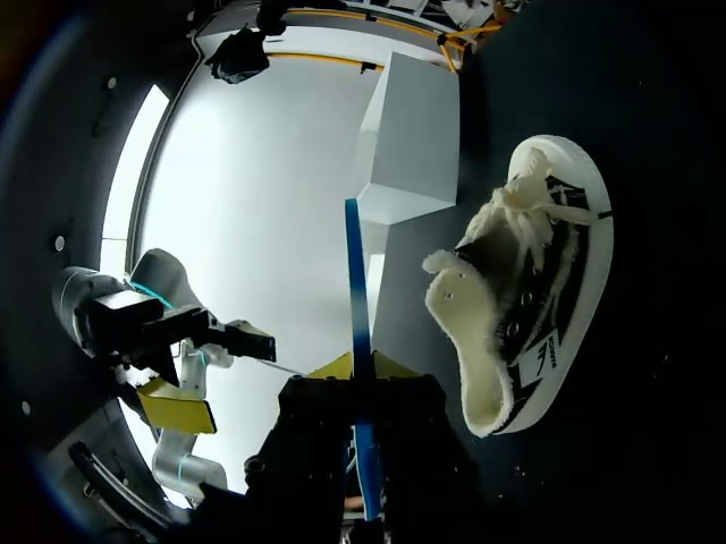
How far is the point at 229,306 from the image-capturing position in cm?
148.9

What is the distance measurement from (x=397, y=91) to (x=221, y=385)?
2072 mm

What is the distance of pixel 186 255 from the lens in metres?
1.404

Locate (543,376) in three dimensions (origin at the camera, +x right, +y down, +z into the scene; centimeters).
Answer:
(12.3, 7.3, 11.7)

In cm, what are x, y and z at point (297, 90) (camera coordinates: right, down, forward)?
(-49.3, -133.2, 136.3)

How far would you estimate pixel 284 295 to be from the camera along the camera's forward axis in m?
1.545

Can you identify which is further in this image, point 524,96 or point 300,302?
point 300,302

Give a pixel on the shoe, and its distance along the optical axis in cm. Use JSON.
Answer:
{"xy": [522, 295], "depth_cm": 10.8}

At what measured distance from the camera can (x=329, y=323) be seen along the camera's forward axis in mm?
1618

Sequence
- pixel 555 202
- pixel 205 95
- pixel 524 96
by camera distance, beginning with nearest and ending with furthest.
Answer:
pixel 555 202, pixel 524 96, pixel 205 95

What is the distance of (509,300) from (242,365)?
6.106 ft

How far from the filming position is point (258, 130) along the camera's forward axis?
1381 millimetres

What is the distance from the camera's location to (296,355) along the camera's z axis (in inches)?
62.78

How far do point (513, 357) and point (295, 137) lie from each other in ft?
5.637

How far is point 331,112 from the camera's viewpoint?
4.670 feet

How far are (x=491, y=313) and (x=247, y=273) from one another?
1627mm

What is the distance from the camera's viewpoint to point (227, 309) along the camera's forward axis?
58.56 inches
